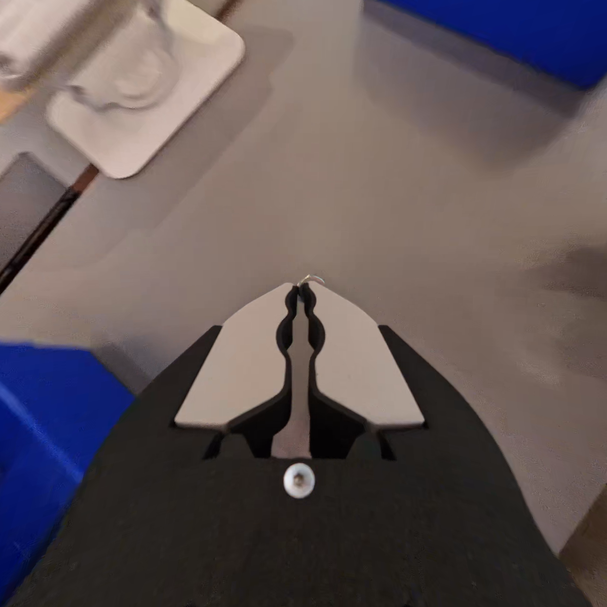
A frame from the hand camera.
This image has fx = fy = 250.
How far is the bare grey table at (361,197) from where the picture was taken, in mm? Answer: 262
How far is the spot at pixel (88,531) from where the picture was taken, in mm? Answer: 46
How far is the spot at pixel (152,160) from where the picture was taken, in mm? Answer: 299
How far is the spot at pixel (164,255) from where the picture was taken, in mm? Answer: 280
